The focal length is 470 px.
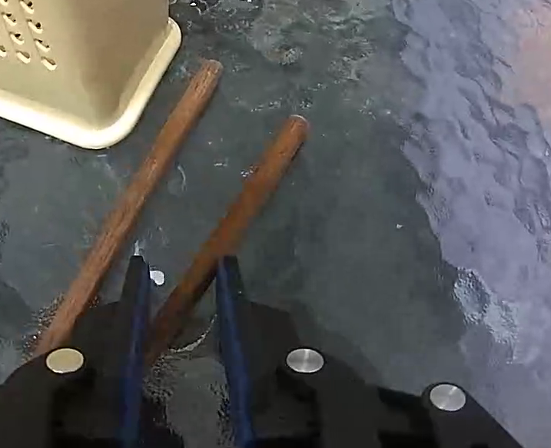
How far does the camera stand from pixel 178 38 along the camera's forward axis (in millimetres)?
165

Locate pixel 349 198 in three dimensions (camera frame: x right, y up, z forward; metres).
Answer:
(0.024, 0.008, 0.153)

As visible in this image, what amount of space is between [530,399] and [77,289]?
14.9 cm

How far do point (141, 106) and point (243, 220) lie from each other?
5.1cm

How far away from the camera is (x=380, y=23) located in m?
0.188

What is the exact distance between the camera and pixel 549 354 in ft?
0.463

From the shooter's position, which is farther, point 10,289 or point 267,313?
point 10,289

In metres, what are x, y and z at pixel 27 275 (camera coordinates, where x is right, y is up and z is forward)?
(-0.073, -0.018, 0.128)

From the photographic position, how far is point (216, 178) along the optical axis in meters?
0.149

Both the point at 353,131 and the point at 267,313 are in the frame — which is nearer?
the point at 267,313

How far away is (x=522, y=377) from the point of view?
13.7 centimetres

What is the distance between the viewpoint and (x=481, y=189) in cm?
16.2

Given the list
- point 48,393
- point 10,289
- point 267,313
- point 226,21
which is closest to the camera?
point 48,393

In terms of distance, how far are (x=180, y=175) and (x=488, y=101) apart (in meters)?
0.129

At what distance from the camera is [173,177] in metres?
0.147

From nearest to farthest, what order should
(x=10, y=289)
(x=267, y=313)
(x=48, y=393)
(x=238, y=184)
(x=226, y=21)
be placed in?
1. (x=48, y=393)
2. (x=267, y=313)
3. (x=10, y=289)
4. (x=238, y=184)
5. (x=226, y=21)

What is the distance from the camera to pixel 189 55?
0.167 meters

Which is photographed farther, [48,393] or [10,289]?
[10,289]

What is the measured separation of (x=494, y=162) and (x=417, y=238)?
49 mm

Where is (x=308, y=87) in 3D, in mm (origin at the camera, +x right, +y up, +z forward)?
(13, 49, 168)

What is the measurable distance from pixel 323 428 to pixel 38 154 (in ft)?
0.418

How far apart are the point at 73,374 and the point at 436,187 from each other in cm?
13.0

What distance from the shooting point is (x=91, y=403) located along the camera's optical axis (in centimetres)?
7.1
